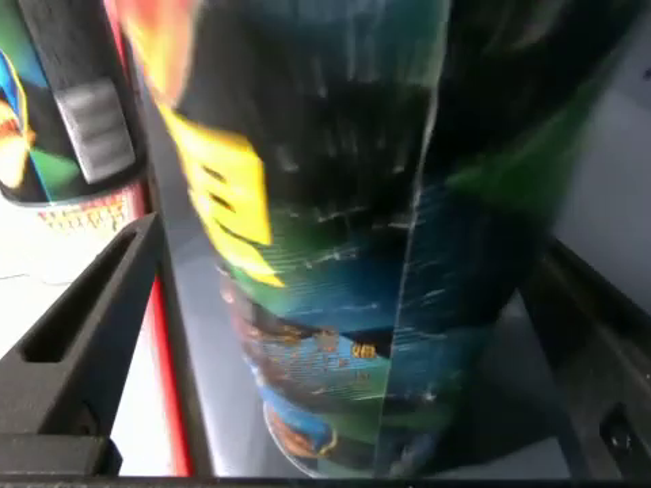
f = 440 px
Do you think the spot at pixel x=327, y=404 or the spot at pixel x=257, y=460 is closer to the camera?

The spot at pixel x=327, y=404 is closer.

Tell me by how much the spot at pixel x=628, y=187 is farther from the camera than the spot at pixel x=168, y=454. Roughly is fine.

Just about 76 mm.

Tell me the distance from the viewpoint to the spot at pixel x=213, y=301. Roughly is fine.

Roughly 214 mm from the viewpoint.

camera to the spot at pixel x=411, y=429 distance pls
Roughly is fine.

About 114 mm.

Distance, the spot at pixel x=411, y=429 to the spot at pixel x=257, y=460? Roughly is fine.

81 mm or so.

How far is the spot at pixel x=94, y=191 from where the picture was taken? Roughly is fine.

Roughly 187 mm.

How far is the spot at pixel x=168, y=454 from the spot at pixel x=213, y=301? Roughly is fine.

68 mm or so.

